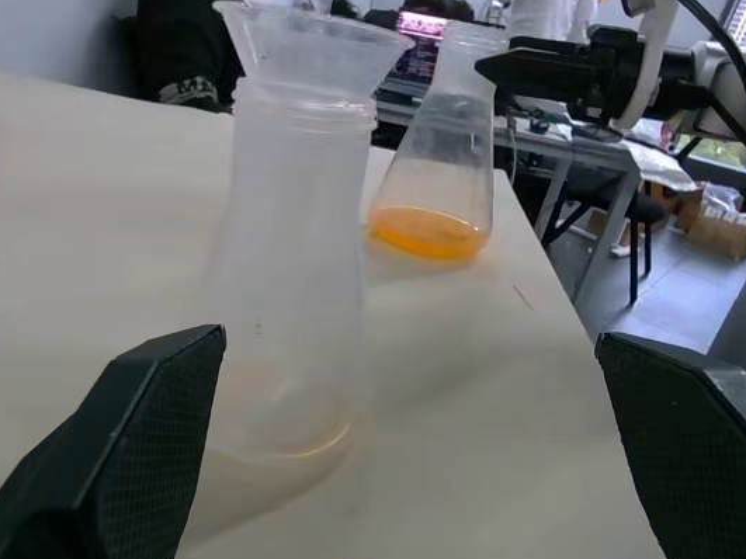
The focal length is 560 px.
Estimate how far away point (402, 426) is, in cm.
24.9
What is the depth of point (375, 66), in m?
0.17
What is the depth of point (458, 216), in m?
0.42
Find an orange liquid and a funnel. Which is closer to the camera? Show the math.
Orange liquid: pixel (427, 233), depth ~ 43.4 cm
Funnel: pixel (290, 49), depth ~ 15.2 cm
Comparison: 15.2 < 43.4
Answer: funnel
